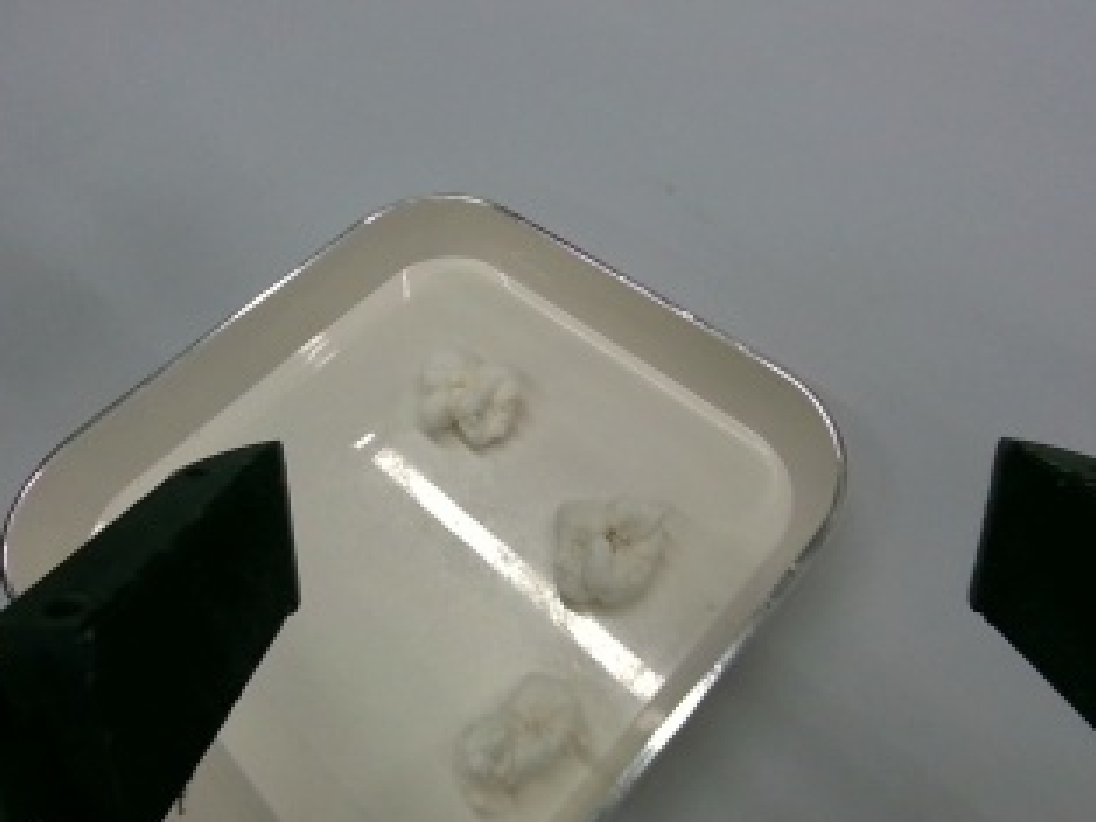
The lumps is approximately 2.3 centimetres in width.
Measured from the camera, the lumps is 16.0 centimetres away.
